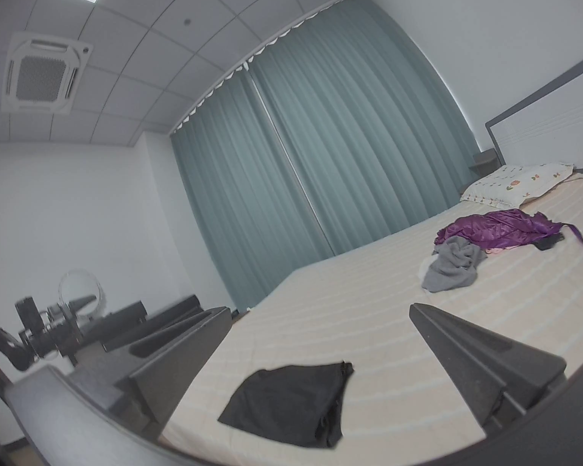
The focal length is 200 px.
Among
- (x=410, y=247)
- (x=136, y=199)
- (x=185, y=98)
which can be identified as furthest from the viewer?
(x=136, y=199)

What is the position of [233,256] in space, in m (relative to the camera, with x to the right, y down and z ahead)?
(-0.743, 0.309, 2.510)

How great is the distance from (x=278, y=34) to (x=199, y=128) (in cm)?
157.8

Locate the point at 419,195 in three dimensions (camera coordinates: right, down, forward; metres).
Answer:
(1.126, -0.313, 1.483)

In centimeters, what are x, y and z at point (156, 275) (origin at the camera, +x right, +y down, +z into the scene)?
(-171.9, 56.4, 225.5)

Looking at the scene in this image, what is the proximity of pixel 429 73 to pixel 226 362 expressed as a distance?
8.096ft

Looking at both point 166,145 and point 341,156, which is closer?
point 341,156

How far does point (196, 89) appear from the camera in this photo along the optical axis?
2.035 meters

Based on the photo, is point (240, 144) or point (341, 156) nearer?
point (341, 156)

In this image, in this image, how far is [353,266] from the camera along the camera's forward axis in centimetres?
113.0

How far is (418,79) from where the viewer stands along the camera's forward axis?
3.969ft

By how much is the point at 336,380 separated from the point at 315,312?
16.17 inches

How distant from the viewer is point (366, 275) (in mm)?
903

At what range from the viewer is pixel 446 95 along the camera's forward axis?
114.7 cm

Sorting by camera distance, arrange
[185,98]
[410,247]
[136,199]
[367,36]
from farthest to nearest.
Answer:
[136,199]
[185,98]
[367,36]
[410,247]

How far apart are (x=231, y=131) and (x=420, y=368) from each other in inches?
100.38

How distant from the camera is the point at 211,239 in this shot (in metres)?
2.629

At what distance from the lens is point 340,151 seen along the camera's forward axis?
1.679 m

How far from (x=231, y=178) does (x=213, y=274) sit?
4.227 feet

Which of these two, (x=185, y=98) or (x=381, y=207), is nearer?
(x=381, y=207)

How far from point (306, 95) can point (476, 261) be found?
1.964 meters

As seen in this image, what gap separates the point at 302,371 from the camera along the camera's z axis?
0.467 meters

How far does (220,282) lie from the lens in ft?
8.682
